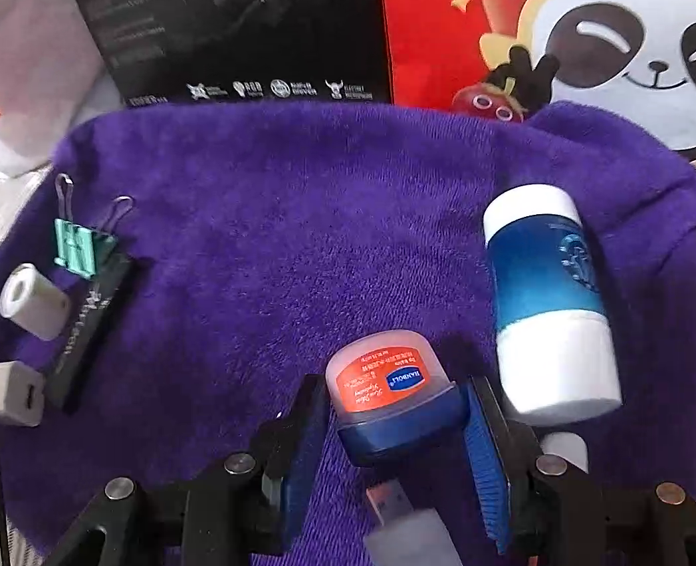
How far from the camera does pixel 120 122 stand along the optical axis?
0.681ft

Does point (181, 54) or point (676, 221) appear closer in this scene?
point (676, 221)

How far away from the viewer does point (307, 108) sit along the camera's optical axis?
0.555 feet

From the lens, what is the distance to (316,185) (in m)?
0.181

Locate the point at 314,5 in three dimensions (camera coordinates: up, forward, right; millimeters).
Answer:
(133, 165, -20)

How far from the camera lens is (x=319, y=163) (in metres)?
0.178

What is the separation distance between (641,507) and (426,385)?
0.065 meters

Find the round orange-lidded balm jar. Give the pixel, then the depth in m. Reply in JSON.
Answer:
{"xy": [388, 380], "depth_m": 0.108}

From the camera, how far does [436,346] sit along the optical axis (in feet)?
0.454

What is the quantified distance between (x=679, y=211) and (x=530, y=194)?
0.060 m

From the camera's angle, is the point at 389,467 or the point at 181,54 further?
the point at 181,54

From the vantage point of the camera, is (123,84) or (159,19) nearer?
(159,19)

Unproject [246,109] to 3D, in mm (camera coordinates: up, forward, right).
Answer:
(82, 180, -50)

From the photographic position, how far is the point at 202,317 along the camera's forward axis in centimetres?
16.3

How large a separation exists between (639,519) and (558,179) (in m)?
0.116

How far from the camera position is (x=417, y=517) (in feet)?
0.314

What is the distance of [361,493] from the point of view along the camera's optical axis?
11.9 cm

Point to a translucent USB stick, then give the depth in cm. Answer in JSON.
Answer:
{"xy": [411, 549], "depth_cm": 9.1}

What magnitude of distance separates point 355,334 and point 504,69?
0.122m
